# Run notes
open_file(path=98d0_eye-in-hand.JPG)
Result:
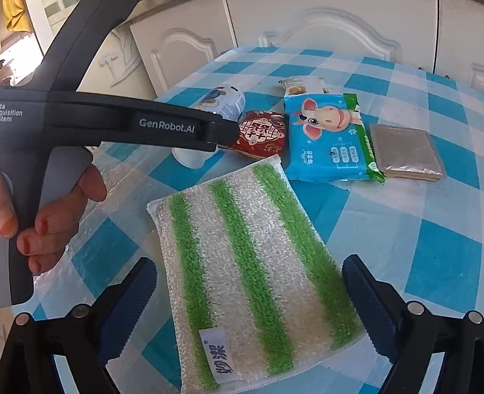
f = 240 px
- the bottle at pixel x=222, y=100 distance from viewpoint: 20.6 centimeters
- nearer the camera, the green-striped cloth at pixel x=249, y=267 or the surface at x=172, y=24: the green-striped cloth at pixel x=249, y=267
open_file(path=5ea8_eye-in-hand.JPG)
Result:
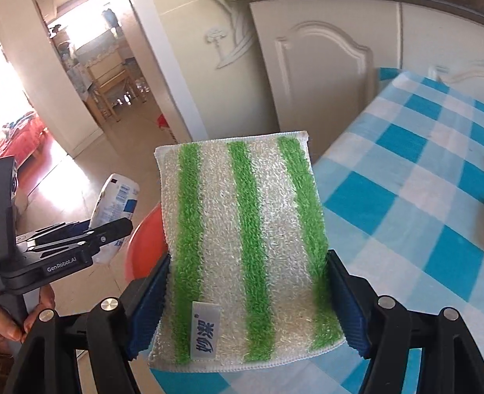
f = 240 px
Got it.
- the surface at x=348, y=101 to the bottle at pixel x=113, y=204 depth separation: 29.8 centimeters
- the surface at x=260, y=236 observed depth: 11.1 centimeters
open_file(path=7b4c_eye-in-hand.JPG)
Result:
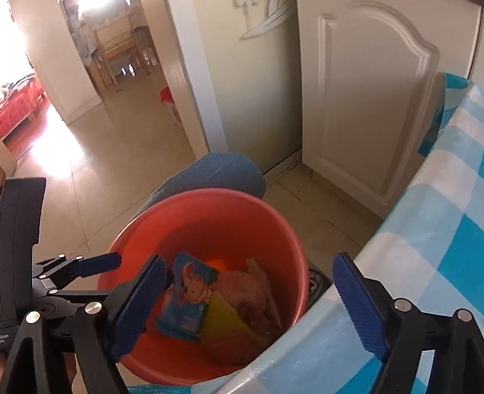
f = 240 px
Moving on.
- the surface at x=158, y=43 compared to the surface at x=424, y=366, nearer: the surface at x=424, y=366
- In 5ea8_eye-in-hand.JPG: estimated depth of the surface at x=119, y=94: 230.5 centimeters
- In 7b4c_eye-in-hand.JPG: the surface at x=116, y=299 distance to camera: 7.8 centimeters
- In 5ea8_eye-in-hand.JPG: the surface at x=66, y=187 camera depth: 170.5 centimeters
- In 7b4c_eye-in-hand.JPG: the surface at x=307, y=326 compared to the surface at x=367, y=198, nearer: the surface at x=307, y=326
